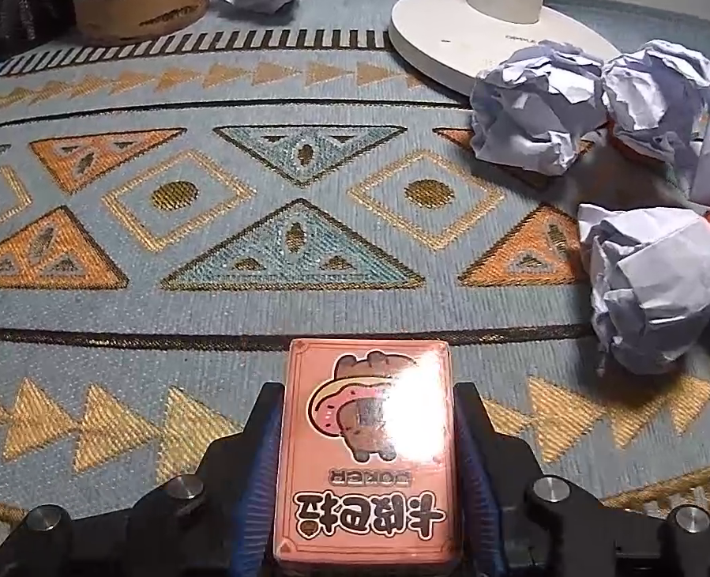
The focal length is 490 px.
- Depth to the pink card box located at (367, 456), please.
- 4.1 inches
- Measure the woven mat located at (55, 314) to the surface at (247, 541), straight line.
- 4.5 inches
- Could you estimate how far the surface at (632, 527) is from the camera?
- 2.7 inches
